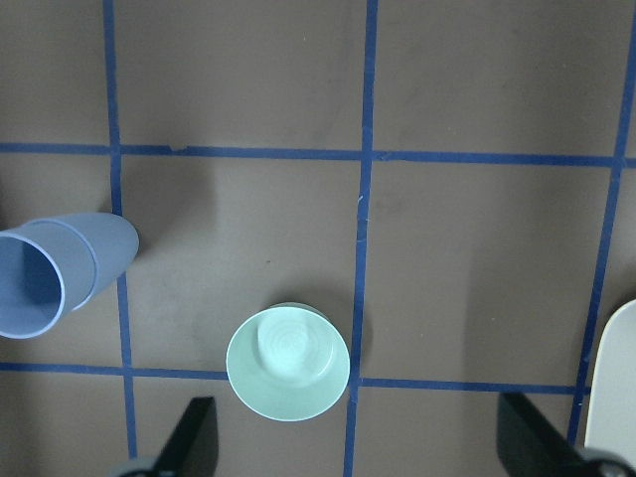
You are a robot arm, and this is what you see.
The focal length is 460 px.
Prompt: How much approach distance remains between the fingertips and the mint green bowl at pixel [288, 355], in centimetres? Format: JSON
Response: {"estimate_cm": 31.4}

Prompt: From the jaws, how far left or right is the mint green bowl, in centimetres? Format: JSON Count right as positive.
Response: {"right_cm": -4.6}

